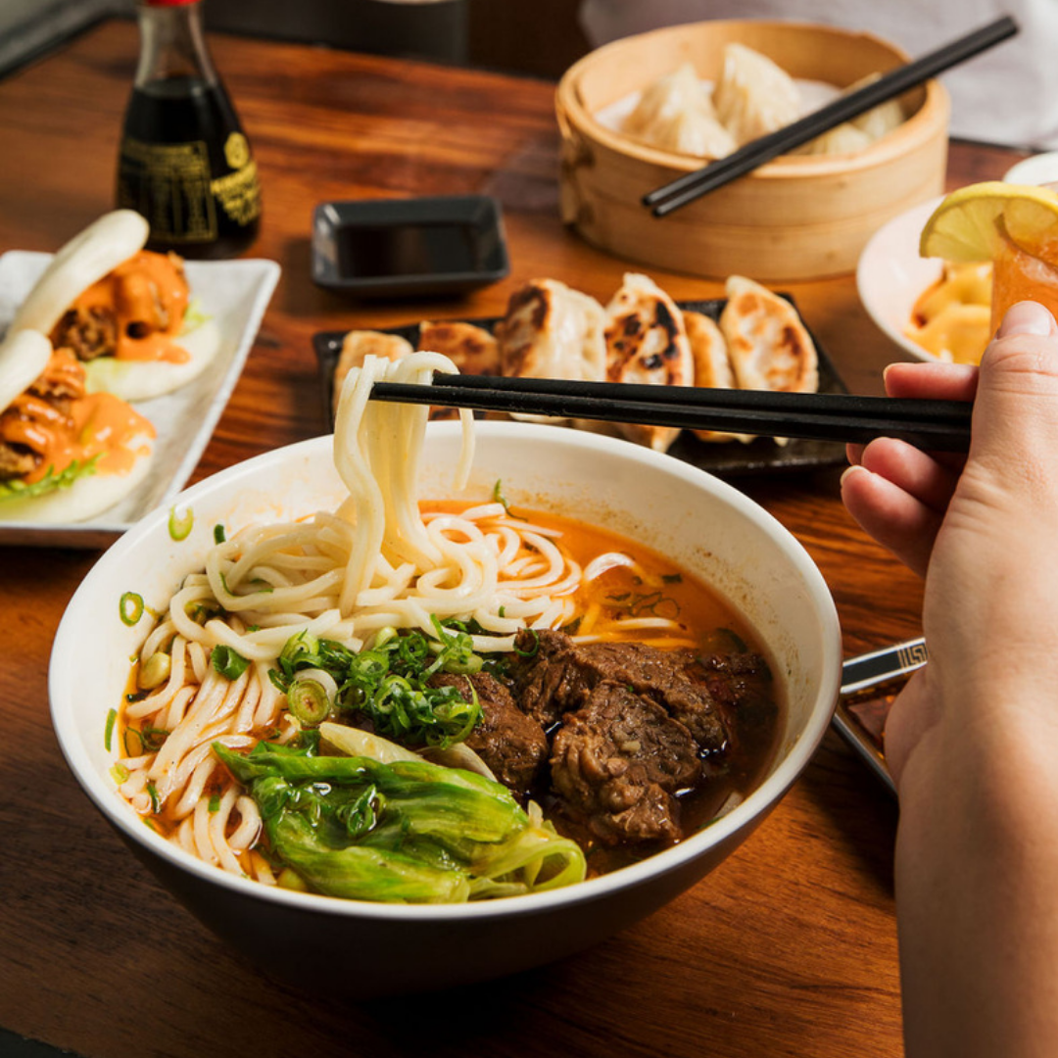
**Compute the depth of the black chopsticks at [701, 408] in camera coordinates.**
about 18.3 inches

**Determine the length of the bamboo steamer basket.**
about 6.9 inches

**If you measured straight from the bamboo steamer basket at [771, 195] to the black rectangular plate at [685, 442] with a ruler, what would you get?**
about 6.8 inches

**Estimate depth: the cooked bok choy.**
about 16.8 inches

**length the black rectangular plate at [685, 442] please**
about 7.7 inches

